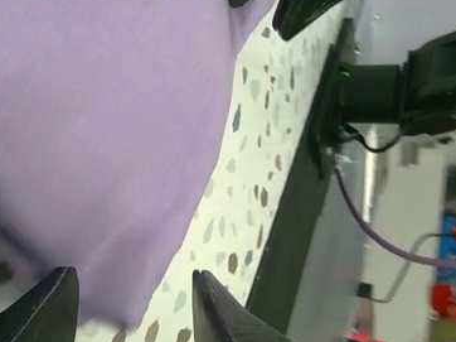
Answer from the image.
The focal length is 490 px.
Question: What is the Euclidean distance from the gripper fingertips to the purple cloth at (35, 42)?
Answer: around 2.9 in

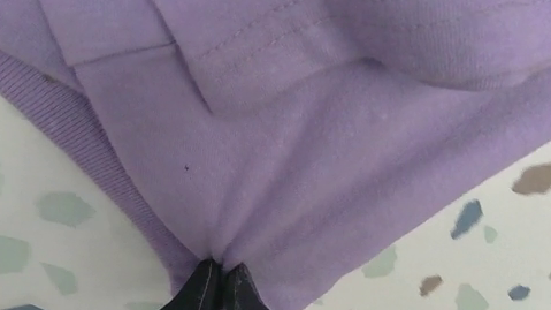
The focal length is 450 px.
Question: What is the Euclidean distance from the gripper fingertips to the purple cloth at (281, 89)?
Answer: around 2.4 in

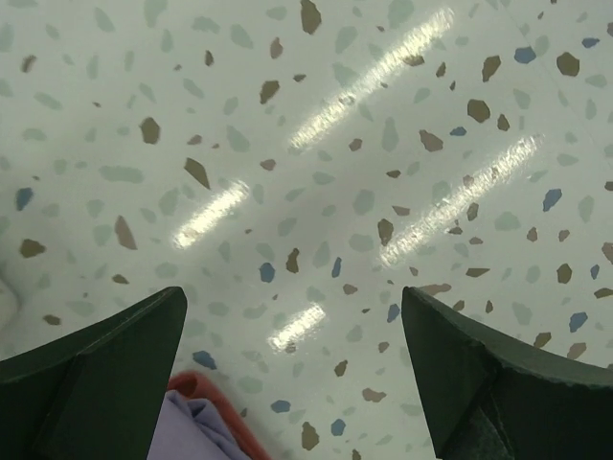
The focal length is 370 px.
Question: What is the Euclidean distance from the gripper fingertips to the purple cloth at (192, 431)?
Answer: around 6.6 in

